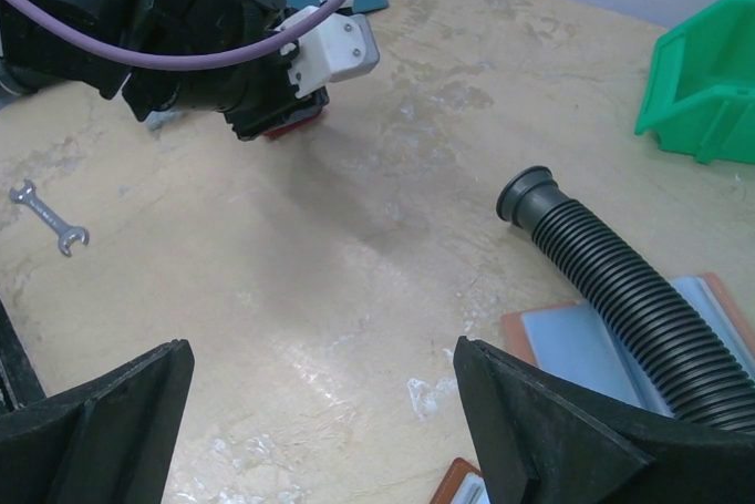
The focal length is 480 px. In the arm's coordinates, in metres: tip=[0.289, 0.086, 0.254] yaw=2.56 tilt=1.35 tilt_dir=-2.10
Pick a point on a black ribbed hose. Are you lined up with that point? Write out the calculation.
Black ribbed hose: pixel (701, 379)
Spot straight below the gripper: (406, 483)
Offset right in the picture: about 0.179 m
Offset up in the picture: about 0.035 m
Picture right, in the arm's axes = (cos(yaw), sin(yaw)) = (cos(2.56), sin(2.56)) = (-0.836, 0.549)
Picture up, in the arm's axes = (-sin(yaw), cos(yaw)) = (-0.549, -0.836)
Move = offset right * picture right + offset up * picture up = 0.179 * (-0.836, 0.549) + 0.035 * (-0.549, -0.836) = (-0.169, 0.069) m
Target = tip + move = (0.289, 0.086) + (-0.169, 0.069) = (0.120, 0.155) m
Distance to move = sqrt((-0.169)^2 + 0.069^2) = 0.183 m
Lined up (within 0.02 m)? 0.183 >= 0.02, so no
